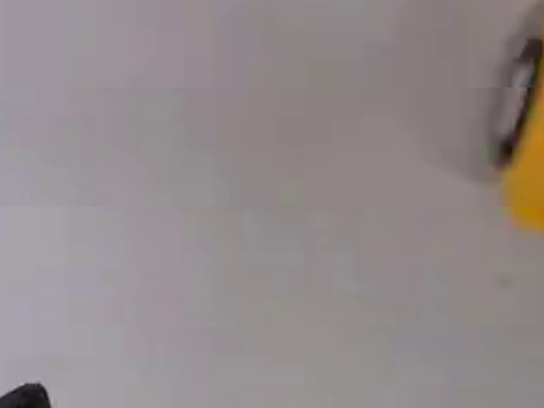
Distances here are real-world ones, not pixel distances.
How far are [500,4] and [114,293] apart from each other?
0.376 feet

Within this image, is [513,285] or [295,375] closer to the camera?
[513,285]

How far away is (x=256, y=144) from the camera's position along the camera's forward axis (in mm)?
167

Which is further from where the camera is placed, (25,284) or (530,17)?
(25,284)

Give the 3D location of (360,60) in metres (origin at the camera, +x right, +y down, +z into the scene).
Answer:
(0.019, -0.031, 0.155)

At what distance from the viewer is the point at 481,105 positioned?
153 mm

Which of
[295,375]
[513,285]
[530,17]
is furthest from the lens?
[295,375]

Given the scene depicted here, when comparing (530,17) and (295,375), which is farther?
(295,375)

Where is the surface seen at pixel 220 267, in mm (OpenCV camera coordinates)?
(-11, 15, 180)

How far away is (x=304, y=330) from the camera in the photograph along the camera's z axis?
181 millimetres

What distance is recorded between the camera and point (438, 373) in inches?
7.00

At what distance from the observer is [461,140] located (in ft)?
0.513

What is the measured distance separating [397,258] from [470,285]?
0.018 metres

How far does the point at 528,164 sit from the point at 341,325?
0.070m

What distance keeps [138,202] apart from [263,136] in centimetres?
3.5

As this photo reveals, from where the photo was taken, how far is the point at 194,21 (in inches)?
6.33

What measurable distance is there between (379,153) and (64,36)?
0.074 metres

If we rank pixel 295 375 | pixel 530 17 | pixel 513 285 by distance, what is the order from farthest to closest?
pixel 295 375 > pixel 513 285 > pixel 530 17

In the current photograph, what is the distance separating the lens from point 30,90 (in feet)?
0.574

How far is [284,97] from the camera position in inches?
6.38

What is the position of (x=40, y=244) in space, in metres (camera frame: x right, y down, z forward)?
(-0.055, 0.009, 0.189)

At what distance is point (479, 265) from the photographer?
16.6 cm

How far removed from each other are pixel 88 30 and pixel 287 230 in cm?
6.2
